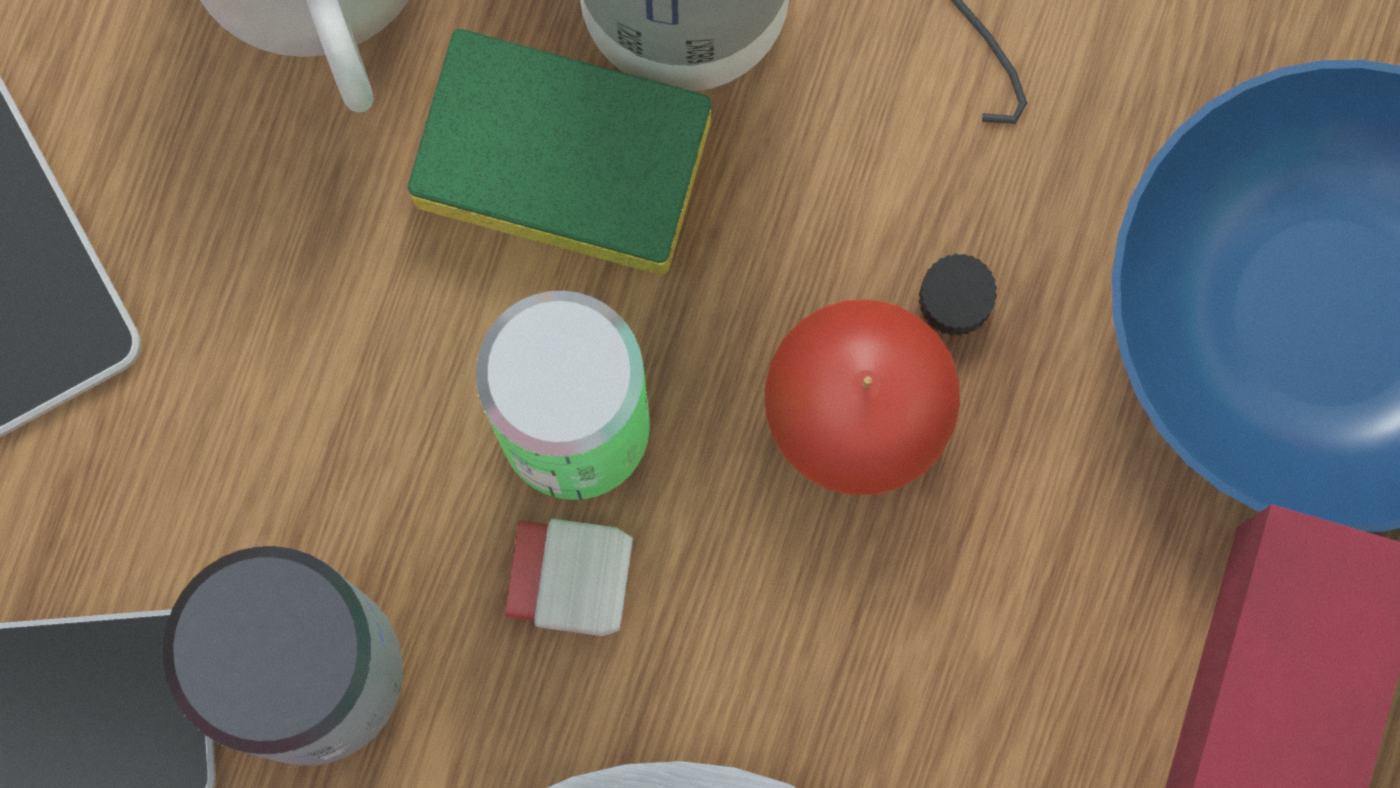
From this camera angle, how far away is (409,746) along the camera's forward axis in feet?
3.895

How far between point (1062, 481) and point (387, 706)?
0.250 metres

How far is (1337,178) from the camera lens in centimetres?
120.8

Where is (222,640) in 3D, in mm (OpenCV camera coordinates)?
(-151, 78, 1070)

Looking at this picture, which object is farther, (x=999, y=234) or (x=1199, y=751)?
(x=999, y=234)

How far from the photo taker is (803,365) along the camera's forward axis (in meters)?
1.149

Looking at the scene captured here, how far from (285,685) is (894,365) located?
233mm

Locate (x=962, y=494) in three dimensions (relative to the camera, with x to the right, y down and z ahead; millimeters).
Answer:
(93, 36, 1199)

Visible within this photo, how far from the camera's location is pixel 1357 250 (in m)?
1.207

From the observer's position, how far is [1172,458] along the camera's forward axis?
1201mm

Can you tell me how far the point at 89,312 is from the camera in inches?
47.27

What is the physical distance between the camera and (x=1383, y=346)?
3.945ft

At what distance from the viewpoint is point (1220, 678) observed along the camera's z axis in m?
1.124

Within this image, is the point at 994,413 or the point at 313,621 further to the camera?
the point at 994,413

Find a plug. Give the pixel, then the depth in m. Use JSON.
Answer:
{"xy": [569, 576], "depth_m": 1.183}

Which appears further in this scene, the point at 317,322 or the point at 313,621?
the point at 317,322

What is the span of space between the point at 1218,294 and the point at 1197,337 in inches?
0.71

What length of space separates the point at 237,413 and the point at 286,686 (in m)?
0.163
